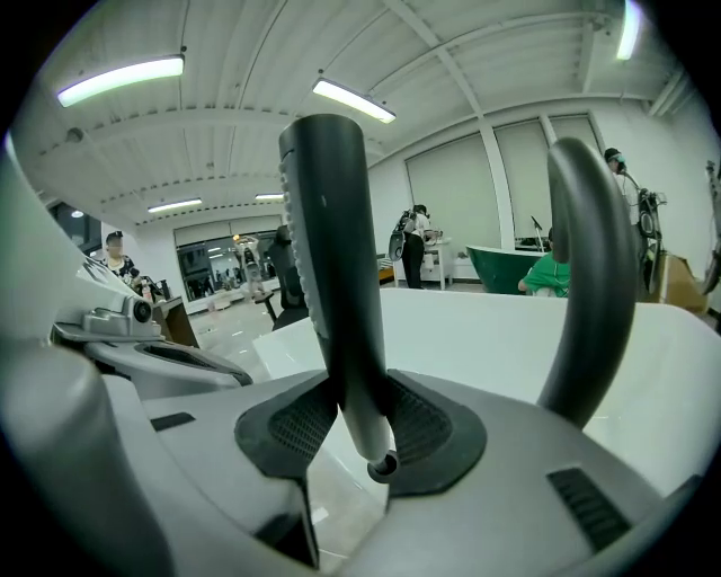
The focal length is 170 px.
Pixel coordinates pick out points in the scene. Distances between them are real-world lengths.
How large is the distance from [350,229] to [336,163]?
0.091 ft

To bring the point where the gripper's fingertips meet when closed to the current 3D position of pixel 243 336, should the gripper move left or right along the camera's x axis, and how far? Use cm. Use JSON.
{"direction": "left", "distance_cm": 171.7}

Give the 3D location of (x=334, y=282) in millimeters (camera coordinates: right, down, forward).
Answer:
(-11, -2, 65)

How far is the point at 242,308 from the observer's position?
153.75 inches

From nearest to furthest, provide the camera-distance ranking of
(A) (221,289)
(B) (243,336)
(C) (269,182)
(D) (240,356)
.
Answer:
(D) (240,356) < (B) (243,336) < (C) (269,182) < (A) (221,289)

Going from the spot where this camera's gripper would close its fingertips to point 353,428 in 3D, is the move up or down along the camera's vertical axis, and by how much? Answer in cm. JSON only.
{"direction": "down", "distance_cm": 2.8}

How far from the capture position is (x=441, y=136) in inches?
91.96

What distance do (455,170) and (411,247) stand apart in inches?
68.91

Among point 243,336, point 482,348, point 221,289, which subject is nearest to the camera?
point 482,348

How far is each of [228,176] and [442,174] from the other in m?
4.318

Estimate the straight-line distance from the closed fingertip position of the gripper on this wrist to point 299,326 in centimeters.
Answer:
59.5

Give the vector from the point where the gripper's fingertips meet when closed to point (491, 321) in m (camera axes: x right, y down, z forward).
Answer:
(0.499, 0.083, 0.448)

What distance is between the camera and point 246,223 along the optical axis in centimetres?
436.4

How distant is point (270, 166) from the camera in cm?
289.7

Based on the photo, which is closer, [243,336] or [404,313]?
[404,313]

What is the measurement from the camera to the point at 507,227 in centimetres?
208.4

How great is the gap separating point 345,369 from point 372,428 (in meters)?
0.045

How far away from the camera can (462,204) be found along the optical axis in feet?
8.450

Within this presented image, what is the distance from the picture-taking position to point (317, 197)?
60 millimetres

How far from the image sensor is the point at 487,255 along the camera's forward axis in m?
1.837

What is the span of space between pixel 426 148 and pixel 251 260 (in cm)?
494.2

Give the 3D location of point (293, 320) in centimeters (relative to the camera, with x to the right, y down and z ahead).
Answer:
(-48.9, 24.1, 113.5)

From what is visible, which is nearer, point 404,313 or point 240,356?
point 404,313

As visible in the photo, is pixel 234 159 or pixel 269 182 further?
pixel 269 182

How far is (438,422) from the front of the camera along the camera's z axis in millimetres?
62

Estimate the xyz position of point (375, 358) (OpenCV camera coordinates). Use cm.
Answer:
(0.6, 3.3, 7.3)

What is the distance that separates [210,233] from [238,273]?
4.751 ft
